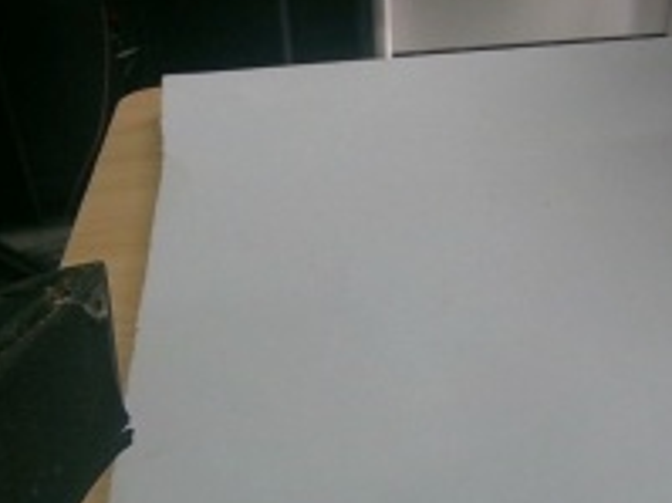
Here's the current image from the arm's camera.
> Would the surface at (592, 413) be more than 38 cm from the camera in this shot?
no
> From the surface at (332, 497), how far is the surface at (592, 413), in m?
0.068
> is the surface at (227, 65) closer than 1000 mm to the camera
no
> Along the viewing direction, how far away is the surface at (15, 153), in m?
1.536
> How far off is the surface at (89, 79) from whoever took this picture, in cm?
149.7
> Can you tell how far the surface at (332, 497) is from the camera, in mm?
163
